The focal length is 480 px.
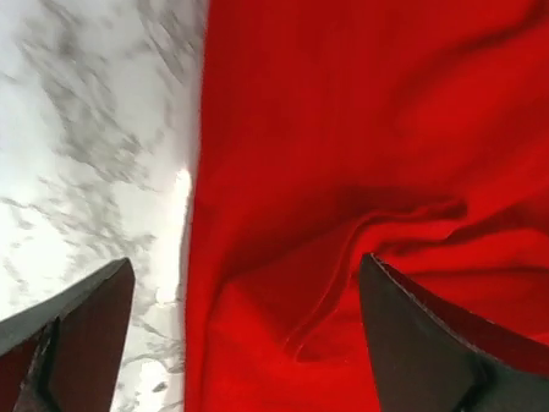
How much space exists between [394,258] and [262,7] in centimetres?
12.5

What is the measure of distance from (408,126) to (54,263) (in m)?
0.153

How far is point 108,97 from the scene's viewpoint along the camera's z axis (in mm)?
166

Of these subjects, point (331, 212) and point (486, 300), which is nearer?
point (331, 212)

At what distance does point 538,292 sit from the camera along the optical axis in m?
0.260

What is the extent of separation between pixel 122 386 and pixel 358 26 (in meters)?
0.188

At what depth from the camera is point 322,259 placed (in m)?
0.203

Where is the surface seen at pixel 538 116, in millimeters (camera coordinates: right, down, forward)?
(113, -38, 210)

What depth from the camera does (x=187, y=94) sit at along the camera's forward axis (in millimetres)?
176

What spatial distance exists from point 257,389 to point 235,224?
0.096m

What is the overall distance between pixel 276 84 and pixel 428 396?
0.118 metres

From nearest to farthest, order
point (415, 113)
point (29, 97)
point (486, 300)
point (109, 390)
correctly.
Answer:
point (109, 390) < point (29, 97) < point (415, 113) < point (486, 300)

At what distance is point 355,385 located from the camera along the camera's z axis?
263 millimetres

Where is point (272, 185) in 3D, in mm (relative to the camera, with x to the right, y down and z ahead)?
(-1, -9, 202)

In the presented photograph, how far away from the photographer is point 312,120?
0.184m

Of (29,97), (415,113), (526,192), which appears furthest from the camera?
(526,192)

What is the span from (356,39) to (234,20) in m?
0.046

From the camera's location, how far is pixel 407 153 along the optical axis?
205 millimetres

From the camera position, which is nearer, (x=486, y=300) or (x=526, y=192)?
(x=526, y=192)

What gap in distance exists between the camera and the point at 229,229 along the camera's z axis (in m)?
0.199

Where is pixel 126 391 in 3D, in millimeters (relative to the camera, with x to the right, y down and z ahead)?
(-71, 89, 224)

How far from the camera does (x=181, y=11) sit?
164 mm

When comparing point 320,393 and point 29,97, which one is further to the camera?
point 320,393
